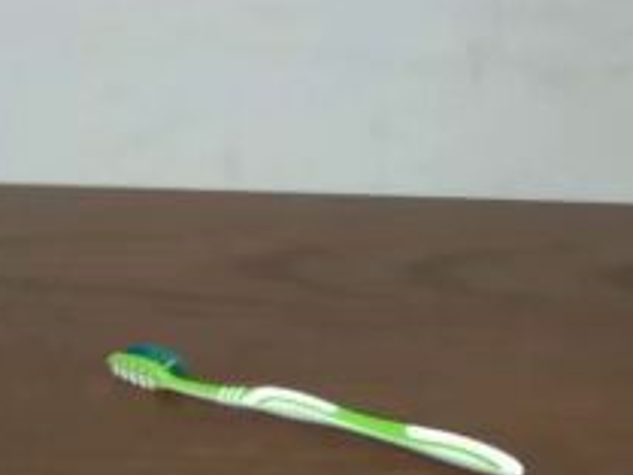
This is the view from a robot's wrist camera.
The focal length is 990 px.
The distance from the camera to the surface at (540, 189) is 62 centimetres.
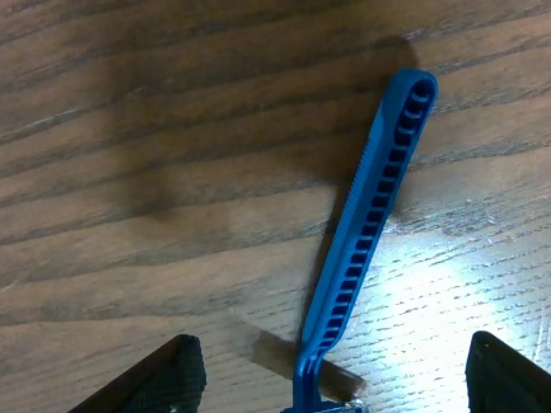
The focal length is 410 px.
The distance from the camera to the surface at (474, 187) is 12 centimetres.
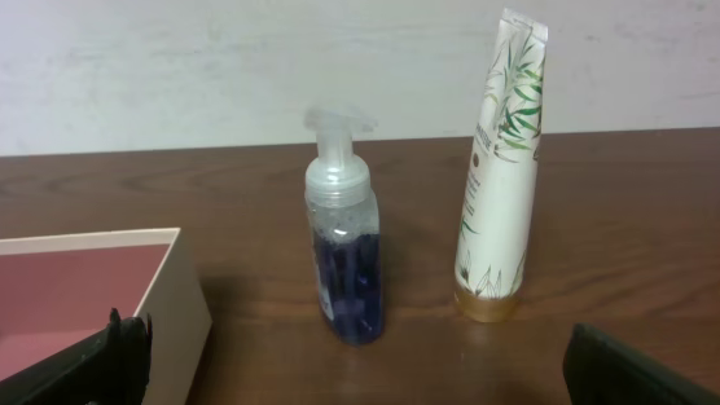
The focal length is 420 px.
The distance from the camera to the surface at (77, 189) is 55 centimetres.
